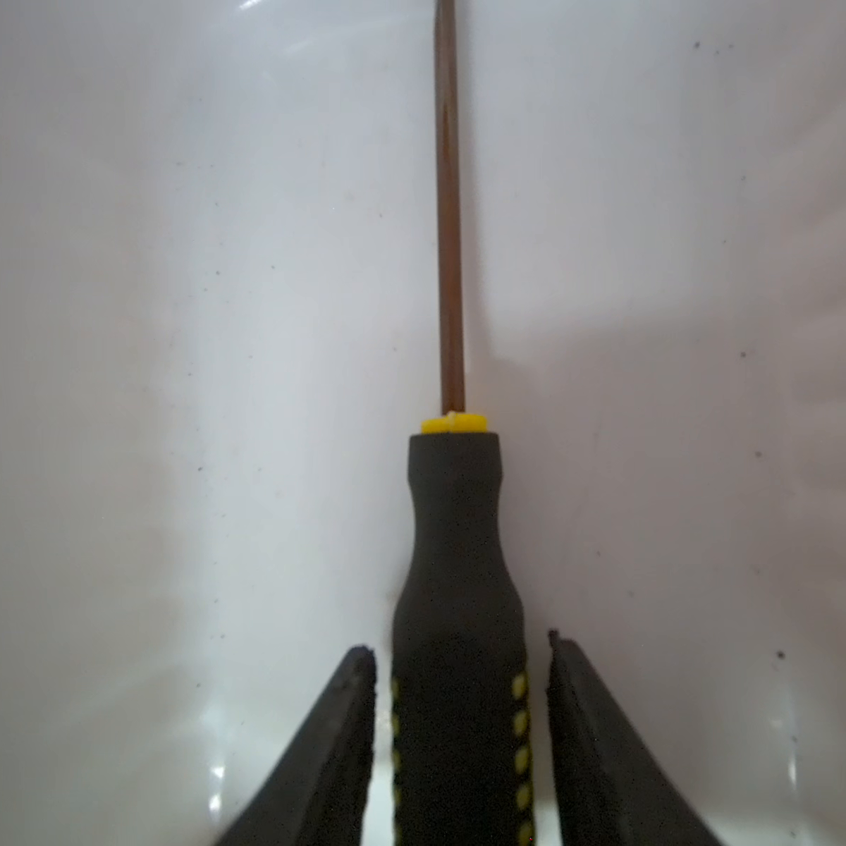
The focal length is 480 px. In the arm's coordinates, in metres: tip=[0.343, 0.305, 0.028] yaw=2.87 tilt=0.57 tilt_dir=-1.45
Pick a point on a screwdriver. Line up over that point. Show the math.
Screwdriver: pixel (457, 541)
Where the gripper would land: (454, 683)
Error right in the image ~ 0.003 m
Error up in the image ~ 0.028 m
Image right, in the arm's axes = (cos(yaw), sin(yaw)) = (cos(2.87), sin(2.87)) = (-0.963, 0.268)
Image up, in the arm's axes = (-sin(yaw), cos(yaw)) = (-0.268, -0.963)
Move = error right * image right + error up * image up = 0.003 * (-0.963, 0.268) + 0.028 * (-0.268, -0.963) = (-0.010, -0.026) m
Target = tip + move = (0.343, 0.305) + (-0.010, -0.026) = (0.333, 0.279) m
Length of the move = sqrt((-0.010)**2 + (-0.026)**2) = 0.028 m
Lined up before the move (within 0.02 m)? 0.028 >= 0.02, so no
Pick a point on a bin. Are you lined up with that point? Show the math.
Bin: pixel (70, 367)
Where the gripper would land: (454, 683)
Error right in the image ~ -0.074 m
Error up in the image ~ 0.059 m
Image right, in the arm's axes = (cos(yaw), sin(yaw)) = (cos(2.87), sin(2.87)) = (-0.963, 0.268)
Image up, in the arm's axes = (-sin(yaw), cos(yaw)) = (-0.268, -0.963)
Move = error right * image right + error up * image up = -0.074 * (-0.963, 0.268) + 0.059 * (-0.268, -0.963) = (0.055, -0.077) m
Target = tip + move = (0.343, 0.305) + (0.055, -0.077) = (0.398, 0.228) m
Length of the move = sqrt(0.055**2 + (-0.077)**2) = 0.095 m
Lined up (within 0.02 m)? 0.095 >= 0.02, so no
